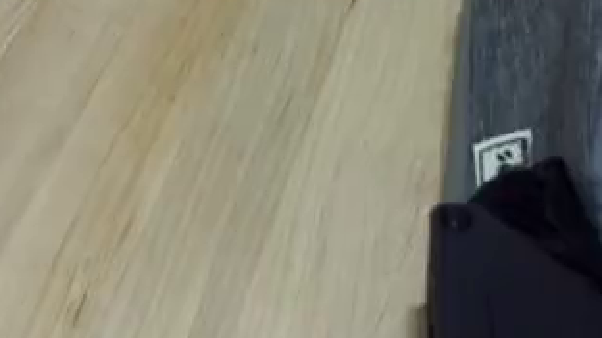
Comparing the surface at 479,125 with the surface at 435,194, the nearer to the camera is the surface at 479,125.
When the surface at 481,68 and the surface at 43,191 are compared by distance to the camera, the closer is the surface at 481,68.
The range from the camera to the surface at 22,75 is 31.2 cm.
